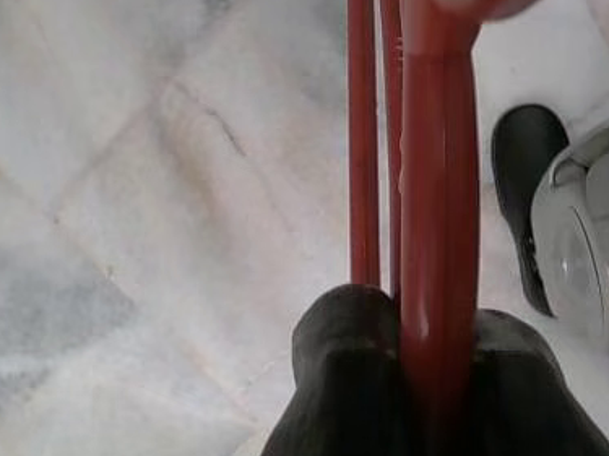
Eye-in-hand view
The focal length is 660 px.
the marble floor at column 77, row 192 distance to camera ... 27.2 inches
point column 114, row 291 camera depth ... 27.6 inches
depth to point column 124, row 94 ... 25.9 inches
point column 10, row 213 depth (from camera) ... 28.1 inches
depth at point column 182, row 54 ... 25.1 inches
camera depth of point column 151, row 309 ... 27.4 inches
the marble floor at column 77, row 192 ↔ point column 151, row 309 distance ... 5.5 inches
